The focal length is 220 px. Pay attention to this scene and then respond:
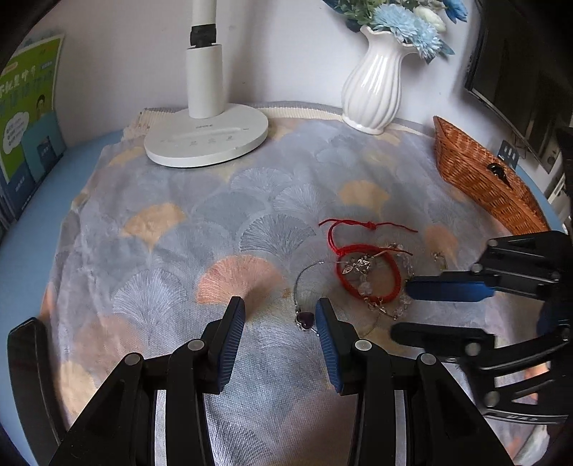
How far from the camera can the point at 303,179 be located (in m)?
0.207

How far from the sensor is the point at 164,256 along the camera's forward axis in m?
0.142

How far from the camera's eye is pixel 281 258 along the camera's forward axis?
0.152 m

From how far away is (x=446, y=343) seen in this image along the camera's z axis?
0.078m

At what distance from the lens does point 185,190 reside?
0.184m

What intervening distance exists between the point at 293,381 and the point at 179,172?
20.7 cm

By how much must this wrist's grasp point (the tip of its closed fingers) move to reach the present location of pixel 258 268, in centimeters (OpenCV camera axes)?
(-1.5, -1.9, 1.6)

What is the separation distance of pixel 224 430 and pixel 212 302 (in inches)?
3.07

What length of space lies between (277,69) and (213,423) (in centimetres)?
42.8

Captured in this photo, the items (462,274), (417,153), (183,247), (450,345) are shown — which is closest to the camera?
(450,345)

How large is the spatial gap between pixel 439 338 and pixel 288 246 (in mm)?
116

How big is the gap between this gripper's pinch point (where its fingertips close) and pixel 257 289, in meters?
0.018

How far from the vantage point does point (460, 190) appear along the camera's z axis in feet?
0.828

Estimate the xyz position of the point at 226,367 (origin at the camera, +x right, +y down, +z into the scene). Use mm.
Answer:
(-22, 49, 77)

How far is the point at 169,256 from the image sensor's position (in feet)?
0.469

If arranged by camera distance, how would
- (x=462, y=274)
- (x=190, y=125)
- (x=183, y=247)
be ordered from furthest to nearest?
1. (x=190, y=125)
2. (x=183, y=247)
3. (x=462, y=274)

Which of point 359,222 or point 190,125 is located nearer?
point 359,222

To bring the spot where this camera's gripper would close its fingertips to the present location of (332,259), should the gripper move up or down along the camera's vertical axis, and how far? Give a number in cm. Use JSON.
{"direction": "up", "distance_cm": 2.4}

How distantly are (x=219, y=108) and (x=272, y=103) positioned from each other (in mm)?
109

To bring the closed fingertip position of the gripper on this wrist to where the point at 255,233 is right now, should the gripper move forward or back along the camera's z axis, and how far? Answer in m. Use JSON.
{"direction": "forward", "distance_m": 0.032}

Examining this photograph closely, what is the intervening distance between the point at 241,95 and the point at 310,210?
27.3cm

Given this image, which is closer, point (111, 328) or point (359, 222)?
point (111, 328)

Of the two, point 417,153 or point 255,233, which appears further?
point 417,153

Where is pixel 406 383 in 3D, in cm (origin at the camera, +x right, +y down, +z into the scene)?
(4.5, 5.0, 5.9)

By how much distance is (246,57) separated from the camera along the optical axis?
0.251 metres

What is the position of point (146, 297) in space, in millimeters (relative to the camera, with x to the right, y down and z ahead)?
(-89, 35, 123)

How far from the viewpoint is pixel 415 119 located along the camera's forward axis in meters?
0.372
